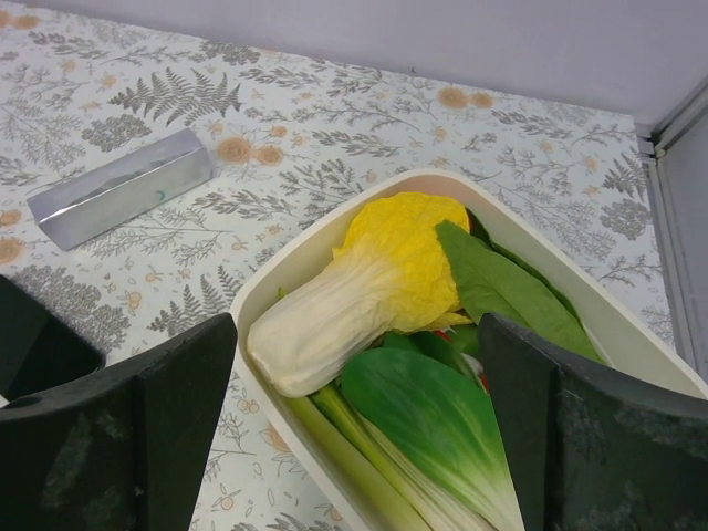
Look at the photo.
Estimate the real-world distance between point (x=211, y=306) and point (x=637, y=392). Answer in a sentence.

The distance is about 0.39m.

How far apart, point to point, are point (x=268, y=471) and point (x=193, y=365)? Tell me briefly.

Somewhere around 0.28m.

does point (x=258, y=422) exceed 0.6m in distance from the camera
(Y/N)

N

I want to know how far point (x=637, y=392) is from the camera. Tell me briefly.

Around 0.08m.

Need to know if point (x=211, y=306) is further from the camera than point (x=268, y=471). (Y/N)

Y

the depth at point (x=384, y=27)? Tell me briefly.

0.54m from the camera.

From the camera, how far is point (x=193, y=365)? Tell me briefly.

0.11m or so.

